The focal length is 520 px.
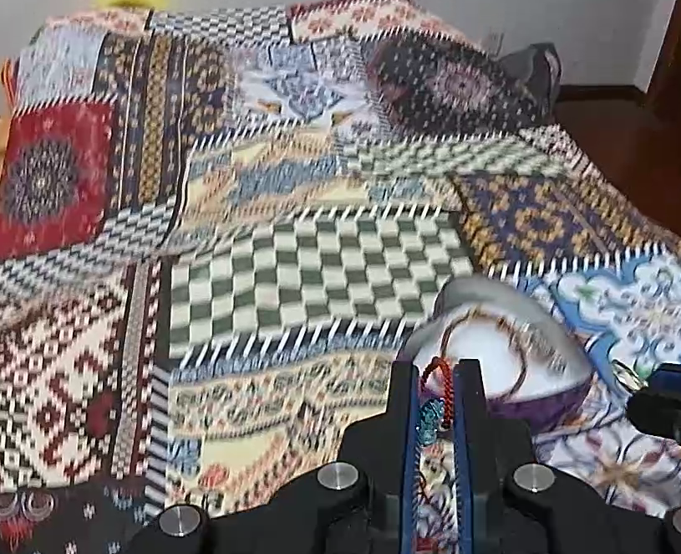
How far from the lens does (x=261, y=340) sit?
297 millimetres

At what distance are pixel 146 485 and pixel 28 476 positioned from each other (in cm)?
7.6

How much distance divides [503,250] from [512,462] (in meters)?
0.296

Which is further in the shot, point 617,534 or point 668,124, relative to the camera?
point 668,124

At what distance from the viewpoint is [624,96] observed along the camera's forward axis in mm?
1989

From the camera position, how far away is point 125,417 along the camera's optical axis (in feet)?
0.849

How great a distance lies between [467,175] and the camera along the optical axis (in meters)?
0.428

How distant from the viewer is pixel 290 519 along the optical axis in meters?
0.073

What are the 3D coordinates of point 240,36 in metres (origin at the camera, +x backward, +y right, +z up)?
(-0.757, -0.176, 0.380)

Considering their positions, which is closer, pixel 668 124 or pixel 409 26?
pixel 409 26

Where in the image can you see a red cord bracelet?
(434,378)

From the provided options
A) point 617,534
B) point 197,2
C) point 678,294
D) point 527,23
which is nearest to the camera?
point 617,534

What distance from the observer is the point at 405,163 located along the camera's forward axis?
1.698ft

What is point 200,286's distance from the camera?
0.323 metres

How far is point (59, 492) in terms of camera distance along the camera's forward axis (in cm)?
21.4

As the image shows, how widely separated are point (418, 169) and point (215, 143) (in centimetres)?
25.4

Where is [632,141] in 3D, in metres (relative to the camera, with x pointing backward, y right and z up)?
(-1.775, 1.161, 0.548)

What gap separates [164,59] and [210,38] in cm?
14.7
